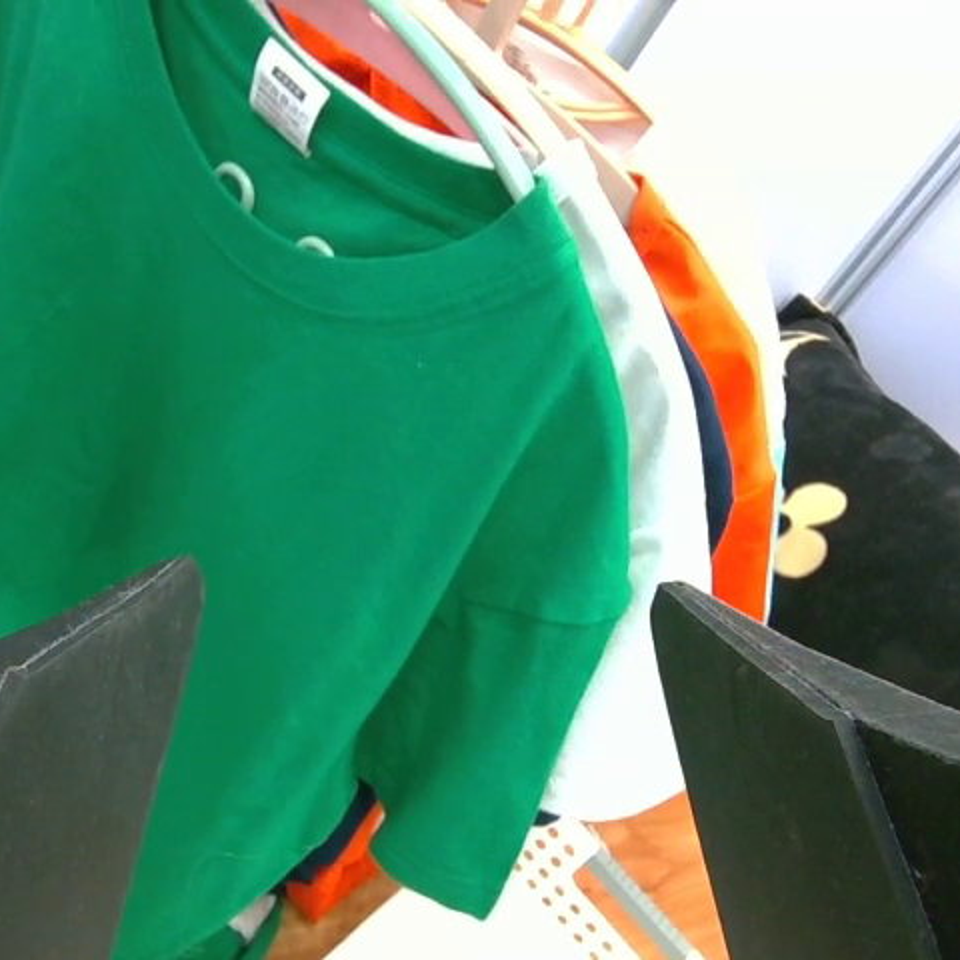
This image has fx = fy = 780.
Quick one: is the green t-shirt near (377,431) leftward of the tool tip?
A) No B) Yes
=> B
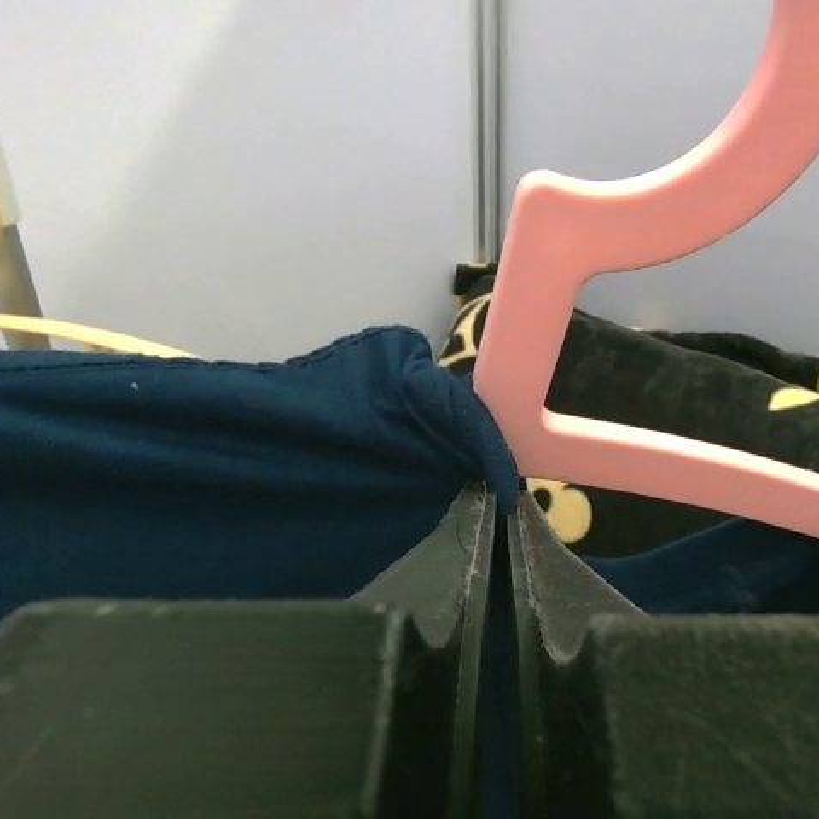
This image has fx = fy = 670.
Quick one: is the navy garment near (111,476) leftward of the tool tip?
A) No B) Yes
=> B
